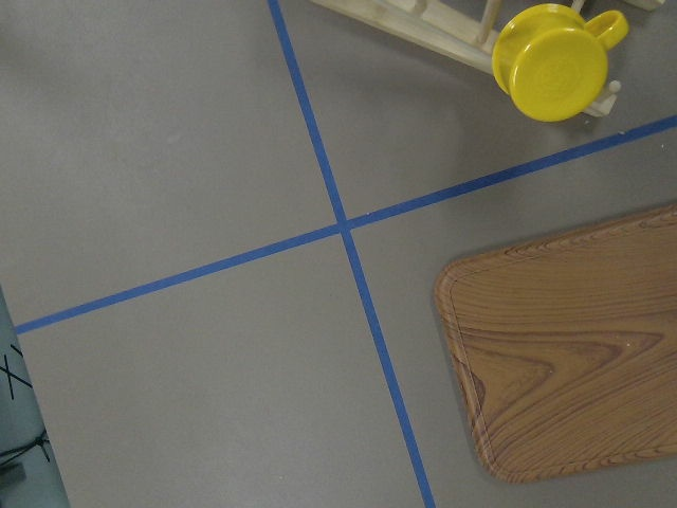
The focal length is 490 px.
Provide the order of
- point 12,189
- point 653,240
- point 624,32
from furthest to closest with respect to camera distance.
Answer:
point 12,189 → point 653,240 → point 624,32

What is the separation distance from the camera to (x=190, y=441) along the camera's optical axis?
534 millimetres

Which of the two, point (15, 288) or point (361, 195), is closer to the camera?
point (361, 195)

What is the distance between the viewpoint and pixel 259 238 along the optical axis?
50.5 cm

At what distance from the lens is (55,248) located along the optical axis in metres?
0.548

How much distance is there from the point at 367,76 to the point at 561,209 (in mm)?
221

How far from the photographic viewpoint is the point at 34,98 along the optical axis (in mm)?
541

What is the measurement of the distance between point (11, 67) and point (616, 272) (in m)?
0.660

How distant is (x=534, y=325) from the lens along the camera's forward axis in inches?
17.64

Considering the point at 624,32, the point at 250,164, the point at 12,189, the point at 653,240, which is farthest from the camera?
the point at 12,189

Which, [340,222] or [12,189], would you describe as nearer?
[340,222]

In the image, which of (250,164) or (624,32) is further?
(250,164)

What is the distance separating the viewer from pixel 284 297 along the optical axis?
504 millimetres

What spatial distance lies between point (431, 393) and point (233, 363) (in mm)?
207

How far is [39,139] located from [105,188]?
0.098 meters

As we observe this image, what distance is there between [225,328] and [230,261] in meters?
0.071

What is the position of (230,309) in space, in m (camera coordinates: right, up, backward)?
(-0.114, -0.056, -0.516)

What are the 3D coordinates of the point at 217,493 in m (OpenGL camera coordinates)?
(-0.132, -0.258, -0.533)

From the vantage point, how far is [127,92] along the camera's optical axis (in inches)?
20.50

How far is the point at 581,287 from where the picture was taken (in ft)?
1.440

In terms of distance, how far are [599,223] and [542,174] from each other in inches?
2.63

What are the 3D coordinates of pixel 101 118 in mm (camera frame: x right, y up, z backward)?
(-256, 149, -528)

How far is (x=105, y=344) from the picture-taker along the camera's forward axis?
0.545 metres
